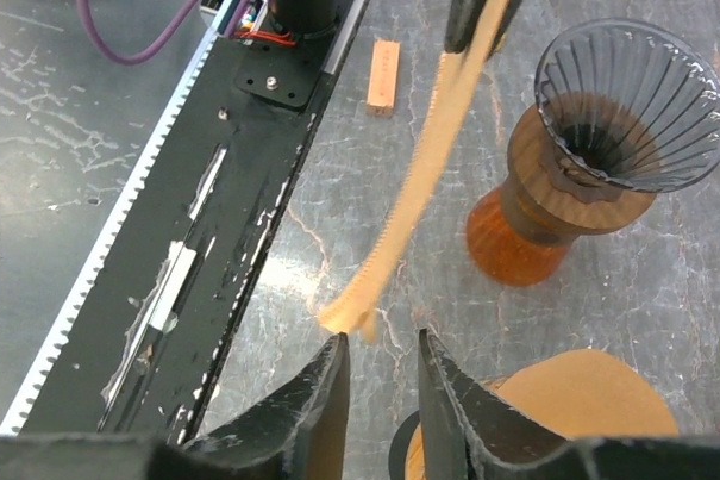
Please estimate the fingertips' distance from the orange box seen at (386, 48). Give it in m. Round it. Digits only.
0.42
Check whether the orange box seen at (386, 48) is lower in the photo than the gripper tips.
no
